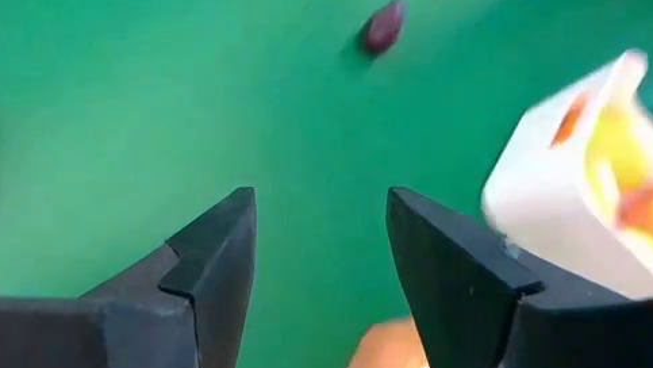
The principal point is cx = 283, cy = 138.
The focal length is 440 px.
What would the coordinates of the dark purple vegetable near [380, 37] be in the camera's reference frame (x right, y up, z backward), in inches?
(2.6, 2.7, -11.9)
